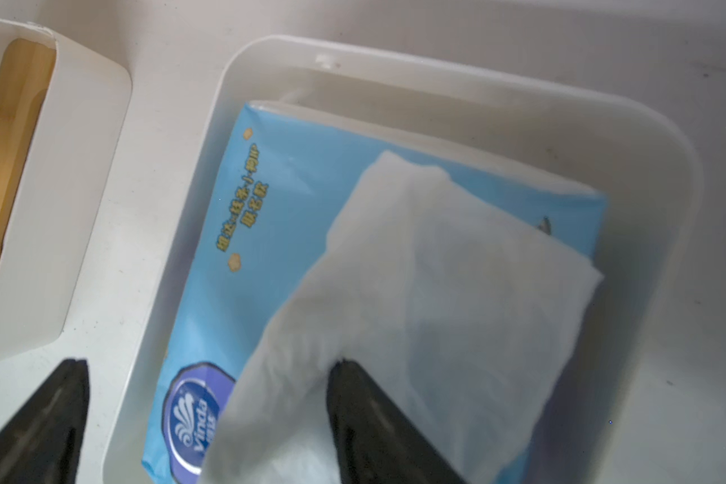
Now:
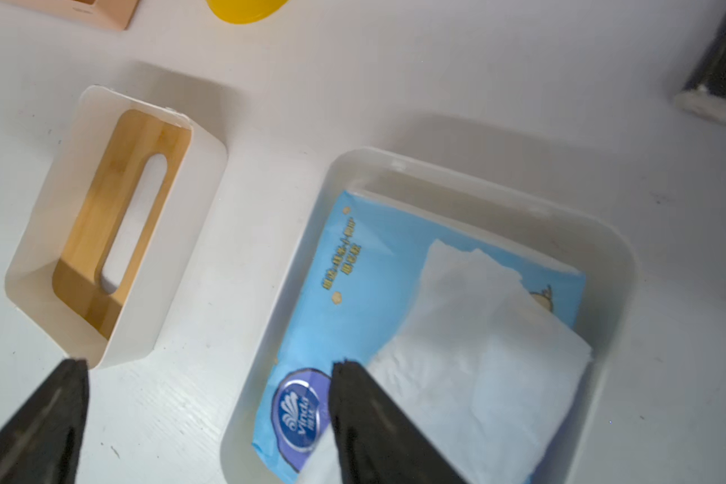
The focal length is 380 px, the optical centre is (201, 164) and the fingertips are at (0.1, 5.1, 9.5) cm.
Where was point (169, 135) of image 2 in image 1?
[51, 63]
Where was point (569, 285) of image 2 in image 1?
[579, 215]
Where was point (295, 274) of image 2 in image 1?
[185, 232]
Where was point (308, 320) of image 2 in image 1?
[201, 296]
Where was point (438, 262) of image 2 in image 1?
[363, 193]
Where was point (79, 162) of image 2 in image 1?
out of view
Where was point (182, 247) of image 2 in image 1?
[78, 206]
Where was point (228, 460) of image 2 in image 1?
out of view
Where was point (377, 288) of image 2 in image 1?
[286, 243]
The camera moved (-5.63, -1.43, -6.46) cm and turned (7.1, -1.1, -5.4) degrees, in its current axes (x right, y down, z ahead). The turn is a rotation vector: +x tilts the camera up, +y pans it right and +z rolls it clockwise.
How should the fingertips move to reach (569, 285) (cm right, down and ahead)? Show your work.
In image 1: (579, 215)
Lens distortion: small
With the camera's turn undone = (579, 215) rotated by (-7.1, 1.1, 5.4) degrees = (597, 304)
Disparity in x = 597 - 569 = 28 px
Pixels from centre = 597 - 201 = 396 px
Depth = (focal length × move right - pixels from centre × move ahead) / disparity = (380 × (-5.63) - 396 × (-6.46)) / 28 = (-2139.4 - (-2558.16)) / 28 = 418.76 / 28 = 15.0 cm
Right of the camera ≈ 14.6 cm
Down from the camera ≈ 4.5 cm
Offset = (right, down, depth) - fingertips = (14.6, 4.5, 15.0) - (0.1, 5.1, 9.5) = (14.5, -0.6, 5.5) cm
Between the fingers? no
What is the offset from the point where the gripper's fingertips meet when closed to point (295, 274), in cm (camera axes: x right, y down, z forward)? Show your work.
In image 1: (185, 232)
Lens distortion: small
With the camera's turn undone = (185, 232) rotated by (-7.1, 1.1, 5.4) degrees = (183, 280)
Disparity in x = 183 - 295 = -112 px
Pixels from centre = 183 - 201 = -18 px
Depth = (focal length × move right - pixels from centre × move ahead) / disparity = (380 × (-5.63) - (-18) × (-6.46)) / (-112) = (-2139.4 - 116.28) / (-112) = -2255.68 / (-112) = 20.1 cm
Right of the camera ≈ 5.0 cm
Down from the camera ≈ 5.4 cm
Offset = (right, down, depth) - fingertips = (5.0, 5.4, 20.1) - (0.1, 5.1, 9.5) = (4.9, 0.3, 10.6) cm
Between the fingers? no
